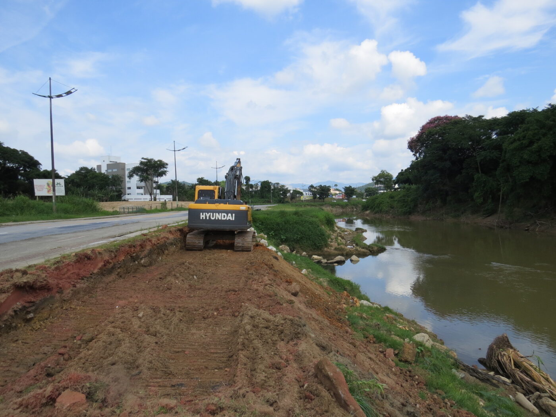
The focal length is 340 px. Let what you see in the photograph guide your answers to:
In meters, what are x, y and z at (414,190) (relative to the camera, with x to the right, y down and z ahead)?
(21.23, -2.88, 53.50)

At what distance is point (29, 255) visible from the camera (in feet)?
25.0

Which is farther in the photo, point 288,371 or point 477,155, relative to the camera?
point 477,155

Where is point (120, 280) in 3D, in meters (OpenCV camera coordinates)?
(-3.12, 1.43, 6.79)

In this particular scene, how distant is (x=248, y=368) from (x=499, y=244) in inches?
1011

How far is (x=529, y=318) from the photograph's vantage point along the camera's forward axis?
33.2ft

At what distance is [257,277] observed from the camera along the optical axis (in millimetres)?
7367

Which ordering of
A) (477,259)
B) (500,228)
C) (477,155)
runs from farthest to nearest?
(477,155)
(500,228)
(477,259)

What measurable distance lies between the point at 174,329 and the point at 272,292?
217cm

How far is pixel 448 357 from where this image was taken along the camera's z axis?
22.9 ft

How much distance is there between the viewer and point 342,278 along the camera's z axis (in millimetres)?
13695

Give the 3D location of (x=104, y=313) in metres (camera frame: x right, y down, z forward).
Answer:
(-2.51, 1.51, 4.95)

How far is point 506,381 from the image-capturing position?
6574 millimetres

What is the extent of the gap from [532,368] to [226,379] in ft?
21.7

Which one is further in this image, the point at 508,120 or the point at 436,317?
the point at 508,120

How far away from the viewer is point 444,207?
4578cm

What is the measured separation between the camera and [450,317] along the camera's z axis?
10.4 meters

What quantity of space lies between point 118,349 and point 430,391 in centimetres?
427

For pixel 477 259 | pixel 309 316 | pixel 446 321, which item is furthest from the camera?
pixel 477 259

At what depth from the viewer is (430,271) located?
15867mm

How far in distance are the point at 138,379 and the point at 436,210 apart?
4918 centimetres

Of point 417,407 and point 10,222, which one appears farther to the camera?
point 10,222

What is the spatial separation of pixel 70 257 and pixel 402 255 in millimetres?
17744
